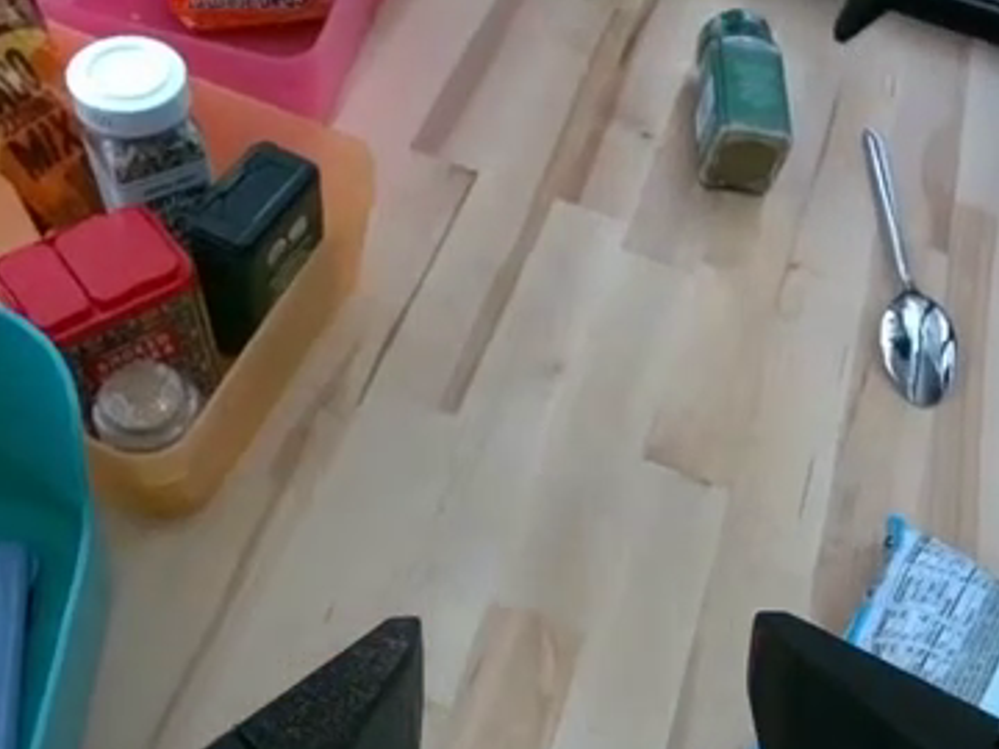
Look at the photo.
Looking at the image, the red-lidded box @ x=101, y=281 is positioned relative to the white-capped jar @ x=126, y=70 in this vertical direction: down.
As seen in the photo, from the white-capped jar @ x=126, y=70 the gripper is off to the right.
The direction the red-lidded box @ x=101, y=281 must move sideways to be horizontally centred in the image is right.
